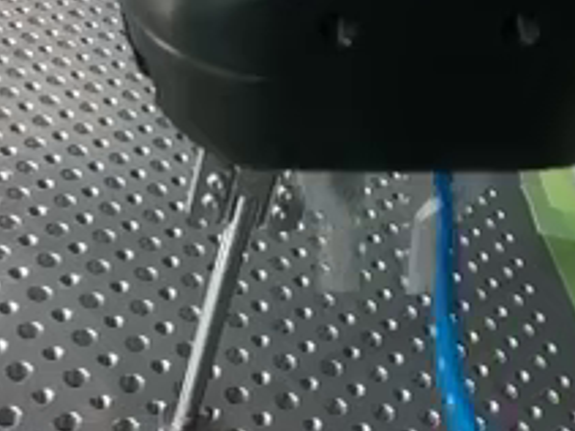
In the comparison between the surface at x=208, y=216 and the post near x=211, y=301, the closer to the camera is the post near x=211, y=301.
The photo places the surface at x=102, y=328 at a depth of 32.9 cm.
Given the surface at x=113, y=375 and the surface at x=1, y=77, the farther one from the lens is the surface at x=1, y=77.
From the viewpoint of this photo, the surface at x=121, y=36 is 51.1 cm away.
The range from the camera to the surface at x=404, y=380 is 34.7 cm.
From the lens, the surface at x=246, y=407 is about 31.6 cm away.
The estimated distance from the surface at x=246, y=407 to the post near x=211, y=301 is 7.7 cm.
